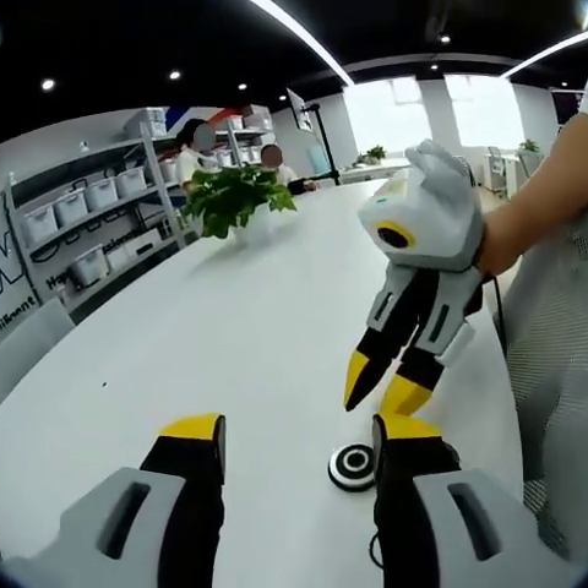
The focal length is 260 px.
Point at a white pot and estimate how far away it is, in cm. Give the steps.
Position in the image: (256, 232)
Edge pixels: (239, 243), (270, 216)
Span in the image = √((270 - 239)² + (243 - 216)²) = 41 px
Actual span ≈ 13.5 cm
Distance from the camera = focal length × actual span / span in the image = 260 × 13.5 / 41 = 85.6 cm
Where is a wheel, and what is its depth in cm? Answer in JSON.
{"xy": [352, 464], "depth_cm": 16.5}
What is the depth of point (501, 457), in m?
0.14
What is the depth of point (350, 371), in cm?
20.4
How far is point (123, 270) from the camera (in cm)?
173.5
